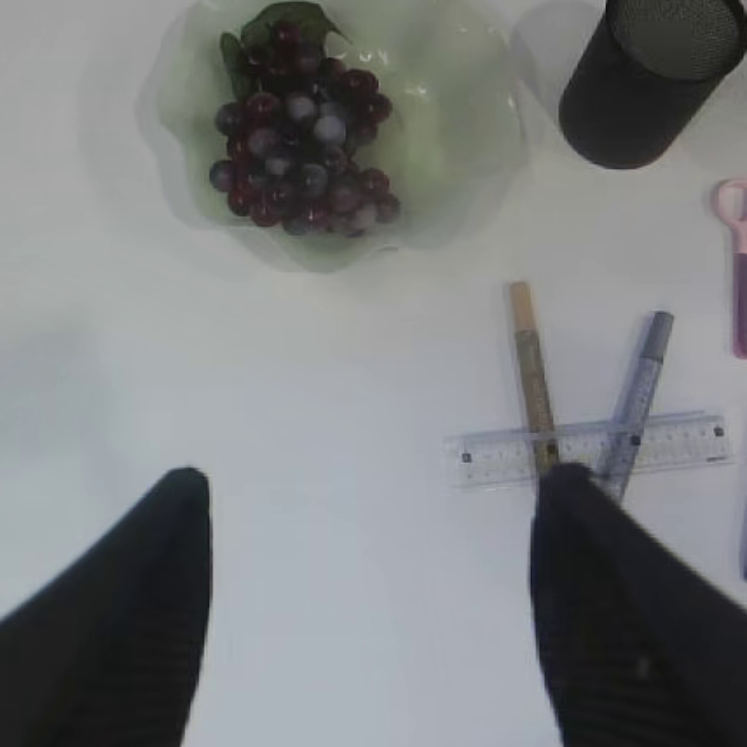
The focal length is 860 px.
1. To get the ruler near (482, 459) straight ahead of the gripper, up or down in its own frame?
down
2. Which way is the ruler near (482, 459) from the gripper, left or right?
right
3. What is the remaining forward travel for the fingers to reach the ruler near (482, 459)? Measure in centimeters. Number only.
33.0
